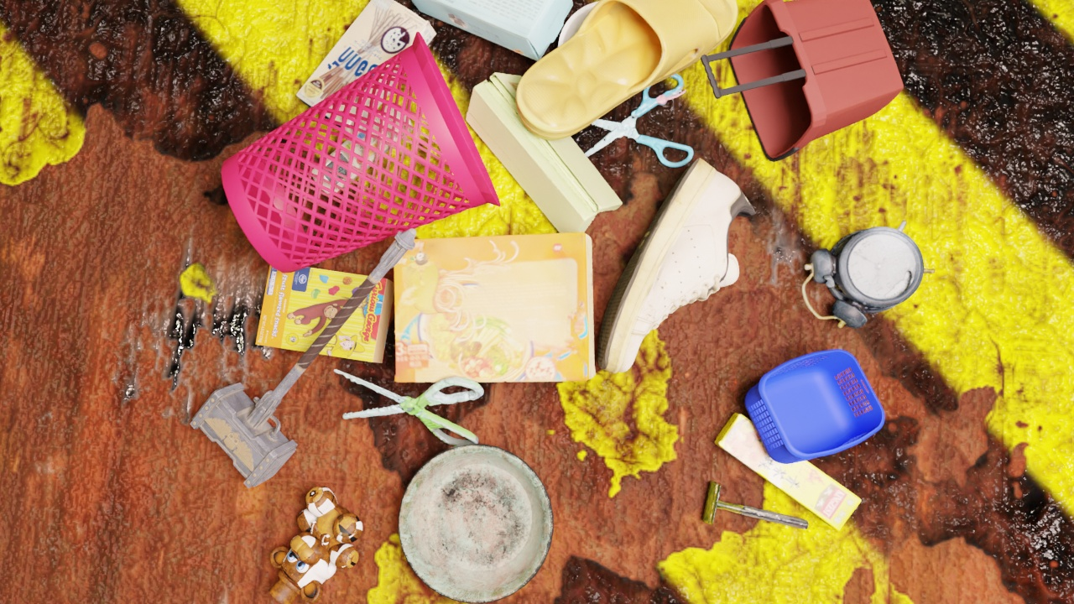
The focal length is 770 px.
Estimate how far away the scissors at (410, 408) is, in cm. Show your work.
Opposite edges: (339, 374), (479, 383)
Real size parallel to the image plane ≈ 14.1 cm
Size in the image = √((479 − 339)² + (383 − 374)²) = 140 px
Distance from the camera = focal length × real size / size in the image = 770 × 14.1 / 140 = 77.5 cm
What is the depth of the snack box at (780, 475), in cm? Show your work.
Opposite edges: (724, 426), (850, 516)
Real size parallel to the image plane ≈ 15.9 cm
Size in the image = √((850 − 724)² + (516 − 426)²) = 155 px
Distance from the camera = focal length × real size / size in the image = 770 × 15.9 / 155 = 79.0 cm
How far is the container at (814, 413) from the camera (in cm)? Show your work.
Opposite edges: (758, 433), (867, 379)
Real size parallel to the image plane ≈ 12.1 cm
Size in the image = √((867 − 758)² + (433 − 379)²) = 122 px
Distance from the camera = focal length × real size / size in the image = 770 × 12.1 / 122 = 76.4 cm
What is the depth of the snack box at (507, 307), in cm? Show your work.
Opposite edges: (394, 307), (593, 307)
Real size parallel to the image plane ≈ 20.2 cm
Size in the image = 593 − 394 = 199 px
Distance from the camera = focal length × real size / size in the image = 770 × 20.2 / 199 = 78.2 cm
